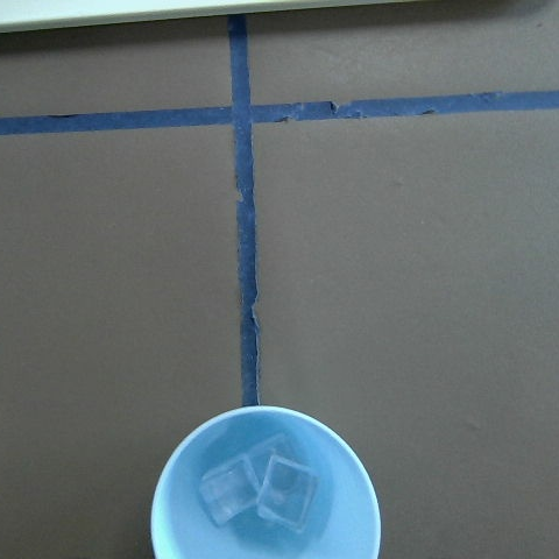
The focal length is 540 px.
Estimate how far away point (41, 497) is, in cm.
26.8
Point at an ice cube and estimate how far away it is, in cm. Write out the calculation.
Pixel: (290, 483)
Endpoints: (277, 522), (296, 464)
Apparent size = √((296 − 277)² + (522 − 464)²) = 61 px
Real size ≈ 2.7 cm
Distance = focal length × real size ÷ apparent size = 540 × 2.7 ÷ 61 = 23.9 cm
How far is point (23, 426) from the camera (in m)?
0.273
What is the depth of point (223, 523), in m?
0.248
